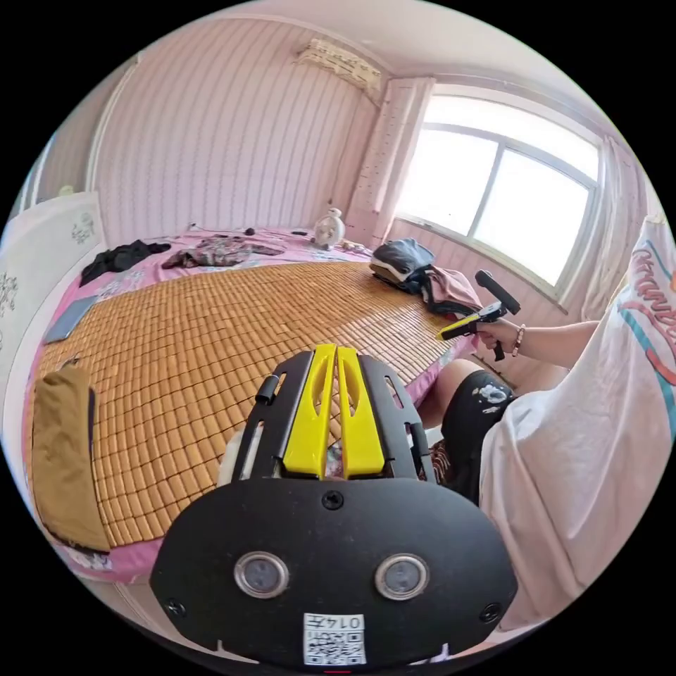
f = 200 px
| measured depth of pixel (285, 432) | 2.7 in. |
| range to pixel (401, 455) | 2.5 in. |
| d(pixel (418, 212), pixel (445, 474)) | 83.5 in. |
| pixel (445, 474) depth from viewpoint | 11.4 in. |
